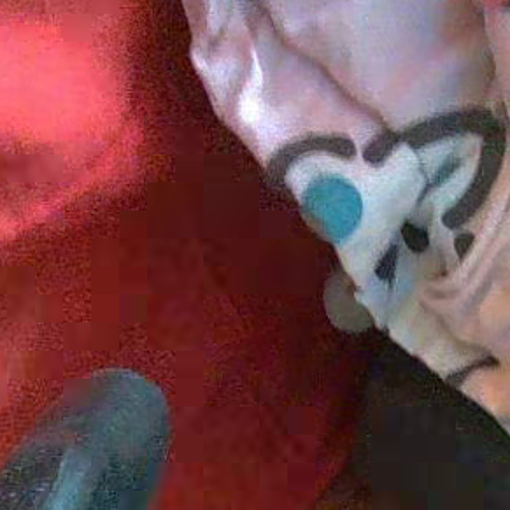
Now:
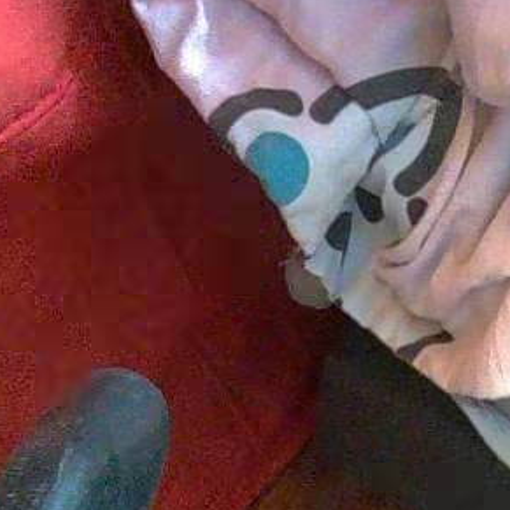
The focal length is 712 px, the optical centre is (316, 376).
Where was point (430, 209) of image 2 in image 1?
[477, 242]
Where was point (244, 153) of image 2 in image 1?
[300, 194]
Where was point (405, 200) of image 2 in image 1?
[452, 234]
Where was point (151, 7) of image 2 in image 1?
[210, 62]
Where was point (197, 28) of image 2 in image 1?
[253, 80]
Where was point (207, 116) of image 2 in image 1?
[264, 160]
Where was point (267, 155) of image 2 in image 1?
[322, 195]
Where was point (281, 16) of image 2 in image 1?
[331, 66]
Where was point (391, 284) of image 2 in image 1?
[438, 314]
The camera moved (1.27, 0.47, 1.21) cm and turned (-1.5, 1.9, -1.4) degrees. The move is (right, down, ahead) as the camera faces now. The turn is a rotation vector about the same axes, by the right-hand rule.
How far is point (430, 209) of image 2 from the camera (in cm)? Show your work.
In image 1: (477, 242)
Lens distortion: small
With the camera's turn undone = (477, 242) rotated by (1.5, -1.9, 1.4) degrees = (457, 227)
Disparity in x = 457 - 430 = 27 px
Pixels from centre = 457 - 316 = 141 px
Depth = (focal length * move right - pixels from centre * move ahead) / disparity = (712 * 1.27 - 141 * 1.21) / 27 = (904.24 - 170.61) / 27 = 733.63 / 27 = 27.2 cm
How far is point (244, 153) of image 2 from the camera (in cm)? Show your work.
In image 1: (300, 194)
Lens distortion: small
With the camera's turn undone = (300, 194) rotated by (1.5, -1.9, 1.4) degrees = (281, 173)
Disparity in x = 281 - 244 = 37 px
Pixels from centre = 281 - 316 = -35 px
Depth = (focal length * move right - pixels from centre * move ahead) / disparity = (712 * 1.27 - (-35) * 1.21) / 37 = (904.24 - (-42.35)) / 37 = 946.59 / 37 = 25.6 cm
